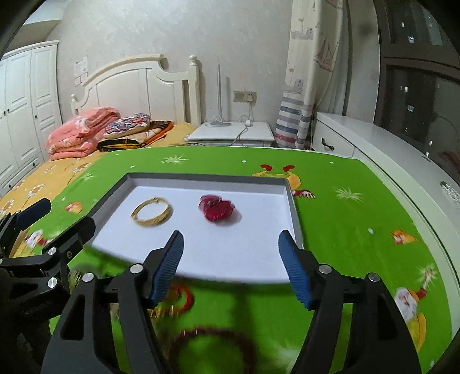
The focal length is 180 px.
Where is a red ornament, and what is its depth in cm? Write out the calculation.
Pixel: (214, 208)
Endpoints: (199, 204), (232, 213)
Span in the image = √((232 - 199)² + (213 - 204)²) = 34 px
Actual span ≈ 4.6 cm
Depth = focal length · actual span / span in the image = 180 · 4.6 / 34 = 24.4 cm
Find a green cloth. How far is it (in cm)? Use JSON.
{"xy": [347, 227], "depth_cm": 21.5}
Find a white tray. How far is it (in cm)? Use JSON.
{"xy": [237, 248], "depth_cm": 19.9}
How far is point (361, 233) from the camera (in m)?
0.203
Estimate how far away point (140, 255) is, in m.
0.188
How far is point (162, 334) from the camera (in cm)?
11.4
